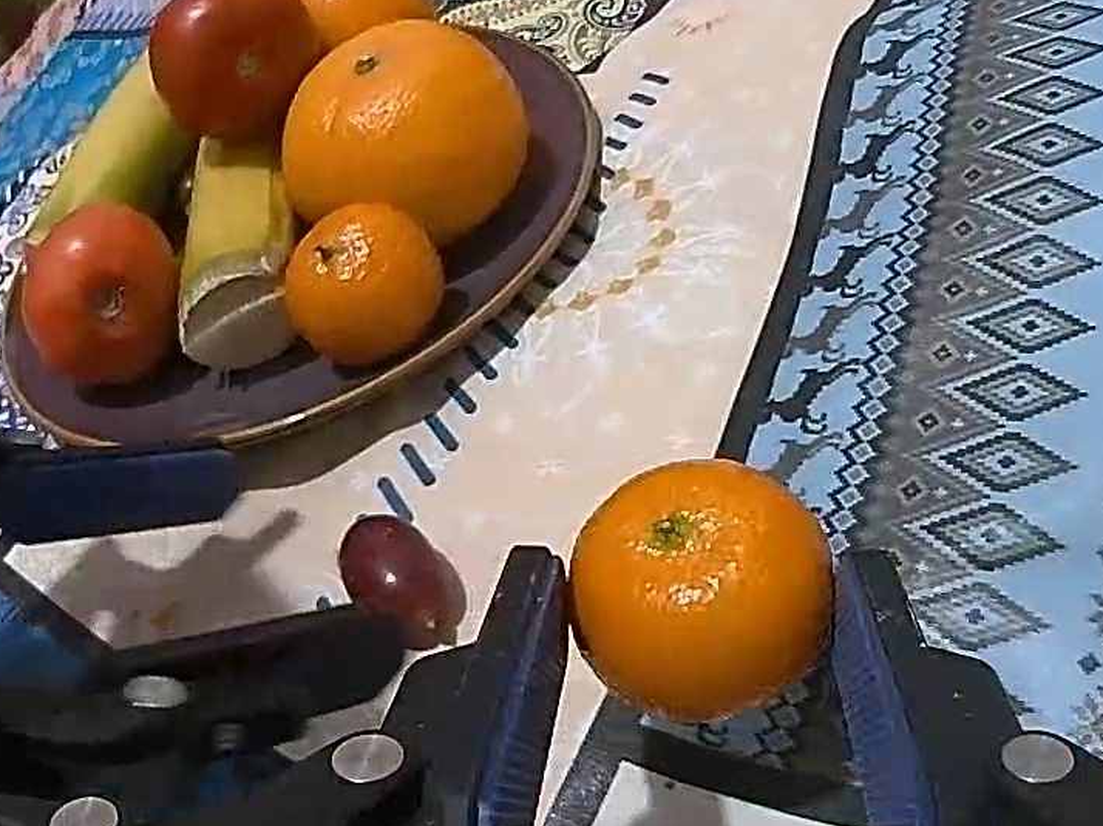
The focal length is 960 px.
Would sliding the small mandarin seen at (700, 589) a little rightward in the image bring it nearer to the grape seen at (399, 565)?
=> no
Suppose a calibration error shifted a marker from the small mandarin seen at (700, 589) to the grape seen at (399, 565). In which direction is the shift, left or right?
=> left
